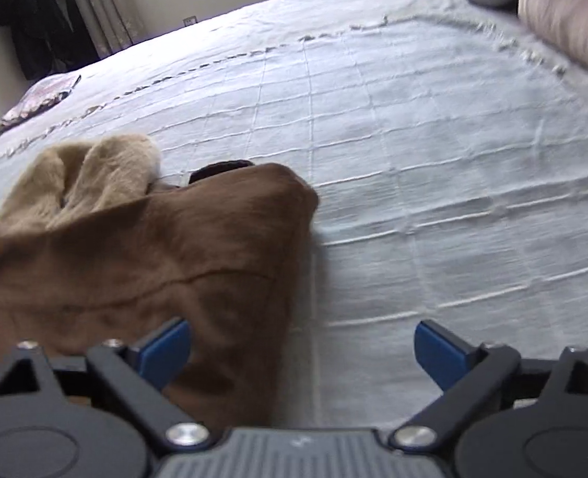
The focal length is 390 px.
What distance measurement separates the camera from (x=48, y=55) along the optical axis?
1.838 m

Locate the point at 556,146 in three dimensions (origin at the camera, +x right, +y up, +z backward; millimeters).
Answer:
(241, 84, -290)

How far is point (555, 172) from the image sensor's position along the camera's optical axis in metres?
0.269

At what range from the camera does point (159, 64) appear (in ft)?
2.915

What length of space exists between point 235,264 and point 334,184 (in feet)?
0.501

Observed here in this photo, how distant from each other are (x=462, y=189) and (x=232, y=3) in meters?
2.307

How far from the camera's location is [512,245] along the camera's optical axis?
0.237 meters

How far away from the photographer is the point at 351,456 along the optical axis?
5.3 cm

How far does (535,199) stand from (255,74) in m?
0.484

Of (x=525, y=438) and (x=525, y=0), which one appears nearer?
(x=525, y=438)

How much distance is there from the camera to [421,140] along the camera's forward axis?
35.0cm

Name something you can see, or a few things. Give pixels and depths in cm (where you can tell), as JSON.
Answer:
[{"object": "bedspread", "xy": [452, 155], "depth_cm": 32.1}, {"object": "coat", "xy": [128, 254]}]

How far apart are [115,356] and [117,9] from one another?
98.57 inches

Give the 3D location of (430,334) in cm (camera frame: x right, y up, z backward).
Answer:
(4.5, -3.2, -12.0)

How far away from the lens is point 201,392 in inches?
6.40

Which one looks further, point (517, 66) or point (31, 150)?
point (31, 150)

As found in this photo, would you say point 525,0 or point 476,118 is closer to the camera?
point 476,118

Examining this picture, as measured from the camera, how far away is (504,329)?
198 millimetres
